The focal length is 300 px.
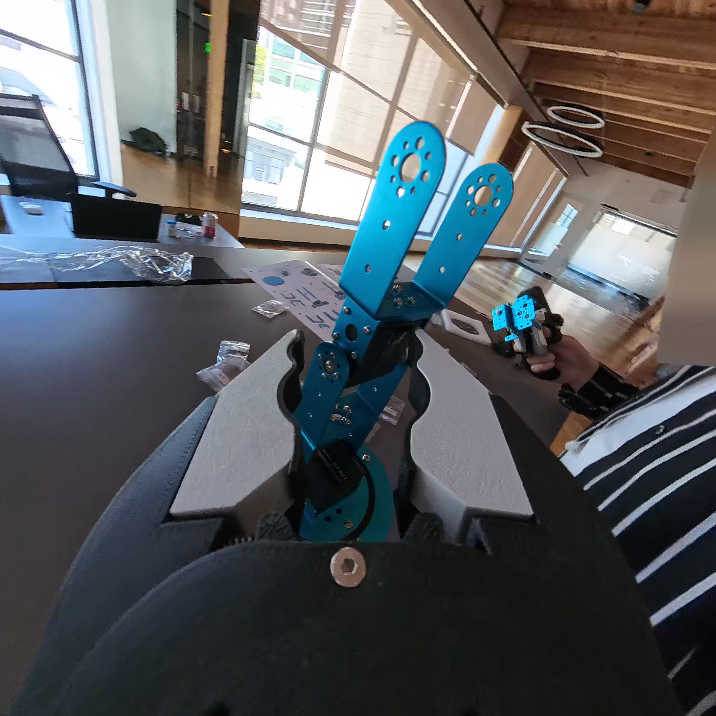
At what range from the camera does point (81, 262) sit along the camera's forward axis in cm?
47.1

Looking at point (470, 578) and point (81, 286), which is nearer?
point (470, 578)

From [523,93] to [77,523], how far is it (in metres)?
7.144

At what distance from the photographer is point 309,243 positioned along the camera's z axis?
14.001 feet

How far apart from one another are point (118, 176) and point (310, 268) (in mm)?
2649

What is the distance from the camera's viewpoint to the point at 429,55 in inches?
153.49

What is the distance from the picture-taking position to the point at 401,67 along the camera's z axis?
3.786 metres

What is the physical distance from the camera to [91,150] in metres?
2.550

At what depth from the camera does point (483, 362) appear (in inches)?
26.47

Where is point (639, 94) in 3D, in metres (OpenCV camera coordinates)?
(3.753, -3.514, 4.001)

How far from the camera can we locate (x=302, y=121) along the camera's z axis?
3502 mm

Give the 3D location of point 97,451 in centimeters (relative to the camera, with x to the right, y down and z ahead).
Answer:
(-23.1, 8.3, 26.6)

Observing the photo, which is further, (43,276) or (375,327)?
(43,276)

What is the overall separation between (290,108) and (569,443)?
4.275 metres

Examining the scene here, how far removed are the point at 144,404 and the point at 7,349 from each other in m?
0.154

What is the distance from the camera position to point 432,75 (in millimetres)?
4107

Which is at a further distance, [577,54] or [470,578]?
[577,54]
